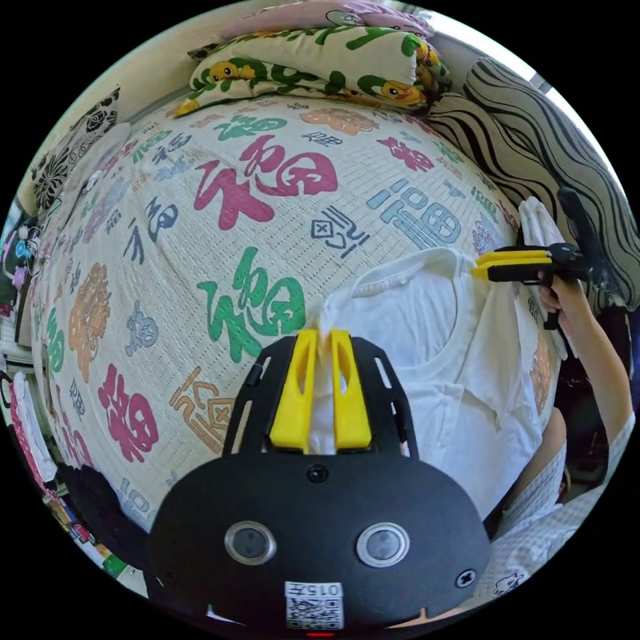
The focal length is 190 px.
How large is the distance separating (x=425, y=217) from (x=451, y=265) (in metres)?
0.082

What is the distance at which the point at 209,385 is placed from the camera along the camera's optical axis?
157mm

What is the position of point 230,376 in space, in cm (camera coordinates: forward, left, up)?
(16.0, 8.8, -4.7)

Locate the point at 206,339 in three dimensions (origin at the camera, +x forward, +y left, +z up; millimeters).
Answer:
(162, 114, -12)

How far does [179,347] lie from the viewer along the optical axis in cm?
15.9

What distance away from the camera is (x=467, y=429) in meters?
0.181

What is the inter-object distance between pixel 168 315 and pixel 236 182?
194mm

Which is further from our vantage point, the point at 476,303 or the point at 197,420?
the point at 476,303

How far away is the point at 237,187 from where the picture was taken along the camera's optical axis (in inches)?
7.56

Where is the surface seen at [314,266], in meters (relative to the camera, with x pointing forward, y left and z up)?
(0.185, 0.009, 0.061)

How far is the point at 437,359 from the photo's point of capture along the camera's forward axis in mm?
186

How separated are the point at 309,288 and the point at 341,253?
0.054 m

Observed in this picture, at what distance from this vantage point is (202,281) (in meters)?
0.168

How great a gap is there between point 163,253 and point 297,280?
0.176m

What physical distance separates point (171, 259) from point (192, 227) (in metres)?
0.046

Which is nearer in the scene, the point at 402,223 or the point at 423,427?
the point at 423,427

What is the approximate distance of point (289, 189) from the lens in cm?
19.9

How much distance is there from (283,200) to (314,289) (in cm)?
12.5

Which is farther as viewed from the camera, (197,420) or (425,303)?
(425,303)

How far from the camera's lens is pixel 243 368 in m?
0.163

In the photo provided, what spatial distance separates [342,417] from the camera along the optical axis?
0.224ft
